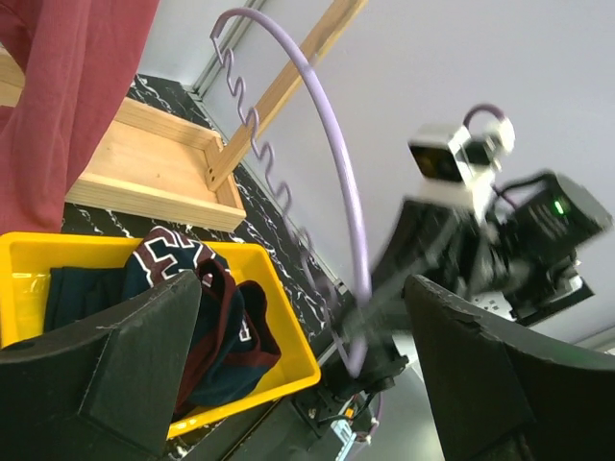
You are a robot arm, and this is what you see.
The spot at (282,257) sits 78.1 cm from the camera.
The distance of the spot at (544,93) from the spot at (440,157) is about 53.4 cm.
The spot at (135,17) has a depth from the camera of 45.5 cm.
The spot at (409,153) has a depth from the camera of 80.3 cm.
